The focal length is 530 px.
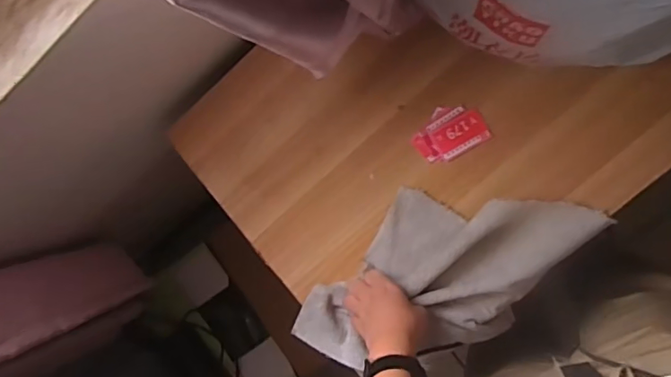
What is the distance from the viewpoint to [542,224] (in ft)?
2.273

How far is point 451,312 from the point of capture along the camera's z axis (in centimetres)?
71.7

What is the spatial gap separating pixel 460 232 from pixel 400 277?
0.335 ft

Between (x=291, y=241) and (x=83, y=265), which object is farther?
(x=83, y=265)

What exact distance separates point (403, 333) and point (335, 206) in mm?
216

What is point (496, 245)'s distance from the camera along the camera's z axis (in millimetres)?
709

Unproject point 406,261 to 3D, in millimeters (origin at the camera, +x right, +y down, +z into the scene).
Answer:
(98, 100, 733)

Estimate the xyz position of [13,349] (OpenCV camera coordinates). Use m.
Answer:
(-0.443, 0.221, 0.733)

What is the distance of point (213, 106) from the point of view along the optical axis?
764 millimetres

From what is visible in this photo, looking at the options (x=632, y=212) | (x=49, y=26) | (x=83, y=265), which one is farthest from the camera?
(x=83, y=265)

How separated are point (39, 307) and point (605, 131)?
0.886 meters

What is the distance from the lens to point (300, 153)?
0.767 m

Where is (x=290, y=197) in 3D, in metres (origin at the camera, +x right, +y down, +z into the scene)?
(-0.065, 0.012, 0.771)

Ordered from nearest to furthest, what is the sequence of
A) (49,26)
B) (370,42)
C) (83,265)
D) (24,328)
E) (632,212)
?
(49,26), (370,42), (24,328), (632,212), (83,265)

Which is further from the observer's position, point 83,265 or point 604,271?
point 83,265

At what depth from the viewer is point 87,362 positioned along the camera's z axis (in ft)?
3.770

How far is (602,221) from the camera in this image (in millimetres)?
689

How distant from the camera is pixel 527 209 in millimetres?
688

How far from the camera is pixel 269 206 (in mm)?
773

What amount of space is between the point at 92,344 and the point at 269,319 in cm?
47.8

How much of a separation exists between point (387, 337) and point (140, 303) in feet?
2.109

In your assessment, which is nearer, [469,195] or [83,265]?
[469,195]

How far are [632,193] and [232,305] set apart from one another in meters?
1.119
